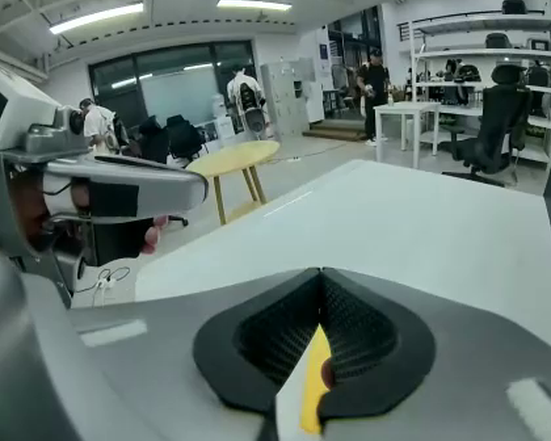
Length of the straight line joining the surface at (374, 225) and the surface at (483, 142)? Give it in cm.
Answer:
154.1
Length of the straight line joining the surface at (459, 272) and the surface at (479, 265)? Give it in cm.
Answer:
3.0
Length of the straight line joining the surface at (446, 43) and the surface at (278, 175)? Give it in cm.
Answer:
744.5
